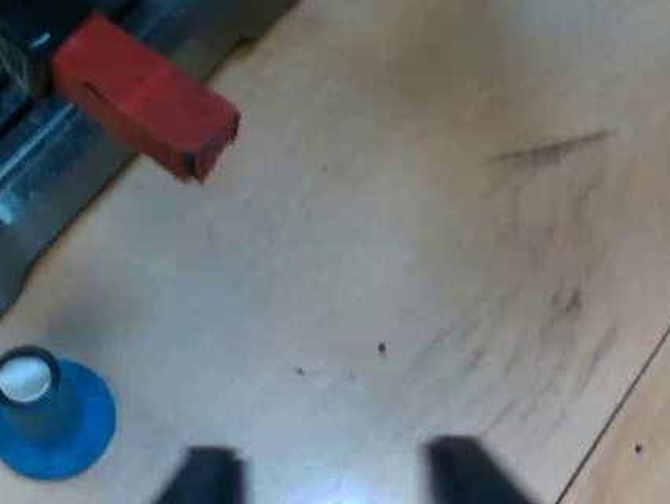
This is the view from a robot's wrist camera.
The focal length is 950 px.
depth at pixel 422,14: 508 mm.
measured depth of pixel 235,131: 251 mm.
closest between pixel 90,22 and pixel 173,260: Pixel 90,22.
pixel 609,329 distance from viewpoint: 445 mm.
